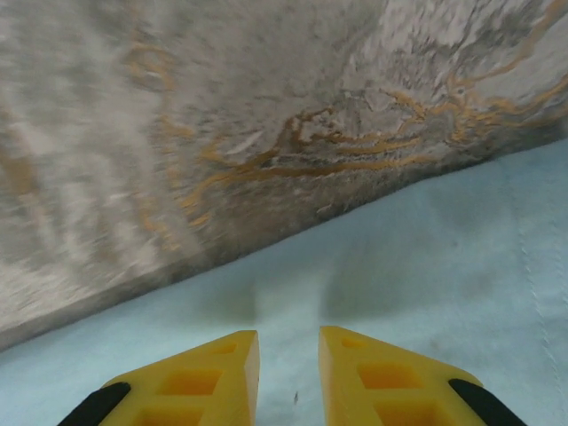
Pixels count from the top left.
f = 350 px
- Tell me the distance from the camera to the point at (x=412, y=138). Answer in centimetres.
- 8.3cm
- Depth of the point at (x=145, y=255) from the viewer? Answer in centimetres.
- 10.0cm
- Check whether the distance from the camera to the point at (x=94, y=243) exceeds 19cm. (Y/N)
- N
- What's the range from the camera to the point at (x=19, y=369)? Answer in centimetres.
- 11.3cm
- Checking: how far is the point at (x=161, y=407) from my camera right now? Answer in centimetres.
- 5.8cm
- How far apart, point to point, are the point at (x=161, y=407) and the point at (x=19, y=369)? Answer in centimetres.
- 8.7cm
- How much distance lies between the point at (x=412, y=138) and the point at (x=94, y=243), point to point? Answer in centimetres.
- 9.1cm
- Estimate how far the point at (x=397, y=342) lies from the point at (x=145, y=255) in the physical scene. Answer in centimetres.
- 7.6cm
